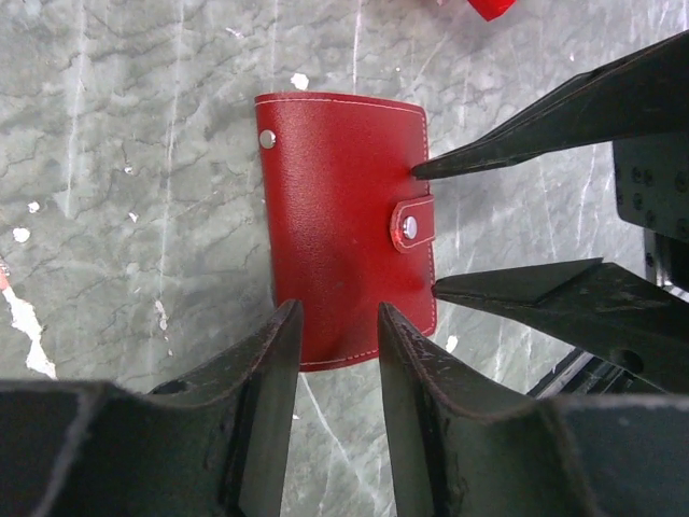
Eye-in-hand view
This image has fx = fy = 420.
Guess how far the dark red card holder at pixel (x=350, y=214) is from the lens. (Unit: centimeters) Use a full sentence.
The dark red card holder at pixel (x=350, y=214) sits 16.6 cm from the camera.
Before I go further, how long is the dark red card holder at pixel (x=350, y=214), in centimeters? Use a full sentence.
The length of the dark red card holder at pixel (x=350, y=214) is about 10.6 cm.
